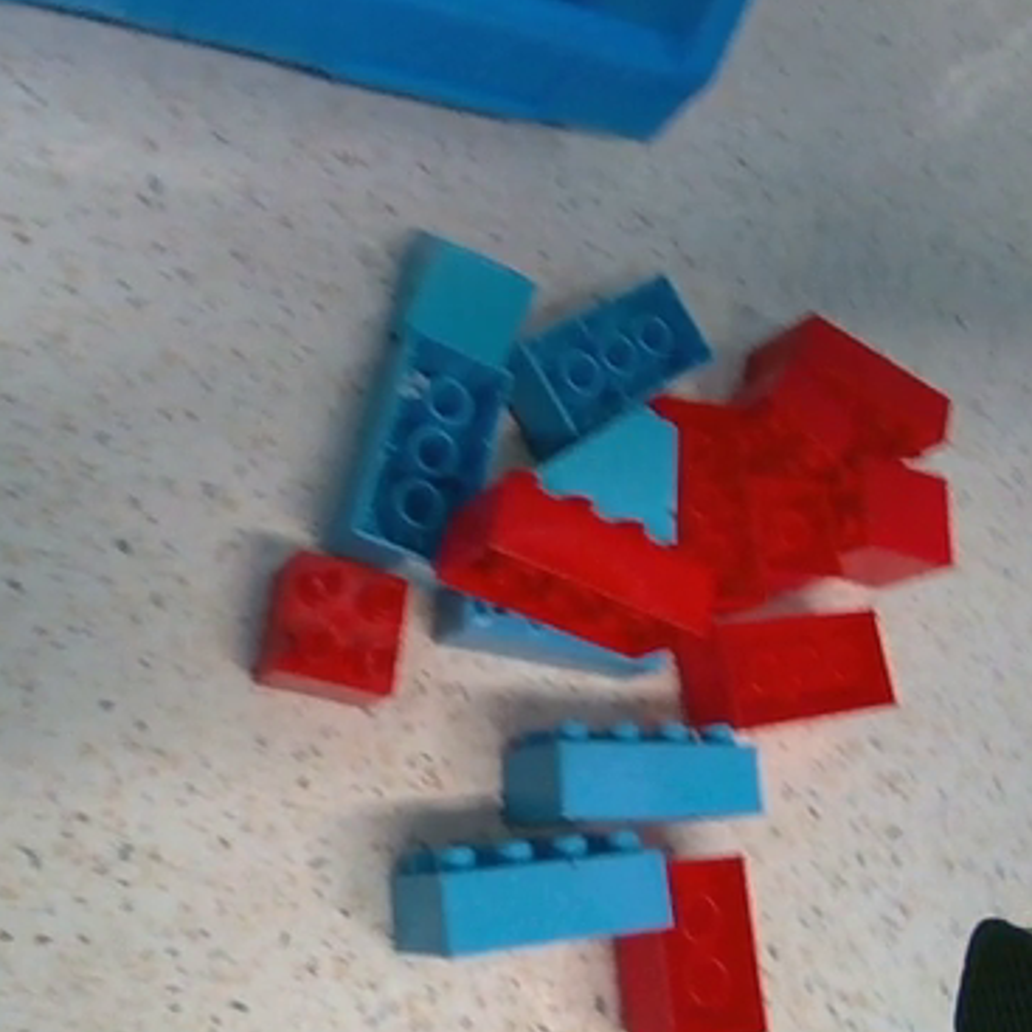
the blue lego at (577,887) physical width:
24 mm
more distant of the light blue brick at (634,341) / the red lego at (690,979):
the light blue brick
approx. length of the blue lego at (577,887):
69 mm
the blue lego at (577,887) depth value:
267 mm
